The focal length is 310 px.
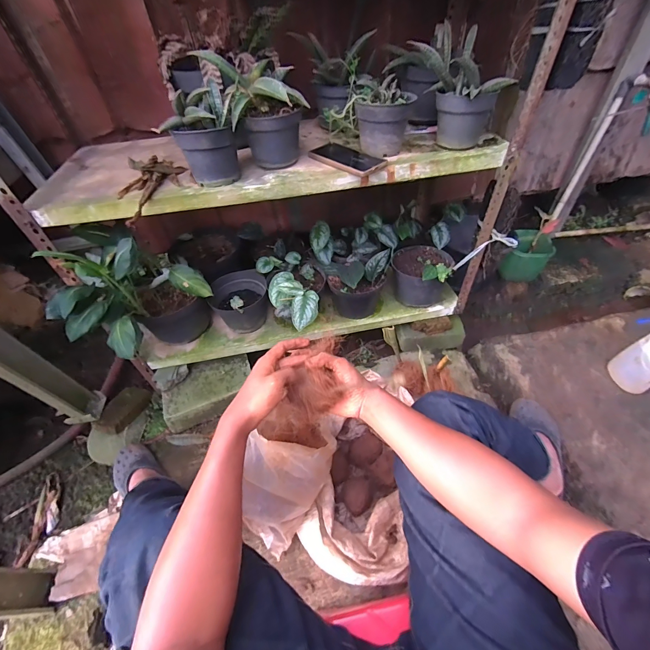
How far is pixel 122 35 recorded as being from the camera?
0.80 metres

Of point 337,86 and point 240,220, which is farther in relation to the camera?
point 240,220

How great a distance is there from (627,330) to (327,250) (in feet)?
3.62

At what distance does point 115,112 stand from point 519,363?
1.43 m

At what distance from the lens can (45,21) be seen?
774 mm

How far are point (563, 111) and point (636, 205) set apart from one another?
0.80 m

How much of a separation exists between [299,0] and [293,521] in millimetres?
1297

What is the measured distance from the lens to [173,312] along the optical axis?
0.91 meters

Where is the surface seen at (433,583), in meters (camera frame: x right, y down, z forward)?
(0.138, 0.329, 0.397)

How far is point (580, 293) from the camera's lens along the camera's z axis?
1.29 meters

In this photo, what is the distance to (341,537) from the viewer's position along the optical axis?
25.85 inches

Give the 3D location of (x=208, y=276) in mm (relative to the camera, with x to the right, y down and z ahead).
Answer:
(-395, -163, 1060)

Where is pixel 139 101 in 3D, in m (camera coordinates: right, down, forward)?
(-0.524, -0.631, 0.883)

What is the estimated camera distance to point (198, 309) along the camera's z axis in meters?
0.95

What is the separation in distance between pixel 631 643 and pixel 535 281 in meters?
1.29

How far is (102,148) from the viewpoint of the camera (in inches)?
32.56

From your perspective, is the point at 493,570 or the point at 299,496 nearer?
the point at 493,570

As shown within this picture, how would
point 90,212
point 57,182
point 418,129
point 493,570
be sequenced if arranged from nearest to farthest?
point 493,570 < point 90,212 < point 57,182 < point 418,129

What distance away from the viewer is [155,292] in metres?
0.88

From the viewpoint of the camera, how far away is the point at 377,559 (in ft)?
2.02

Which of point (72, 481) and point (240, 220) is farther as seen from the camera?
point (240, 220)

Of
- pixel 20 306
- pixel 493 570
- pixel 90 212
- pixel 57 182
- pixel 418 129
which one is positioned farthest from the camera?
pixel 20 306

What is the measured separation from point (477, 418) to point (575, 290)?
1.16m
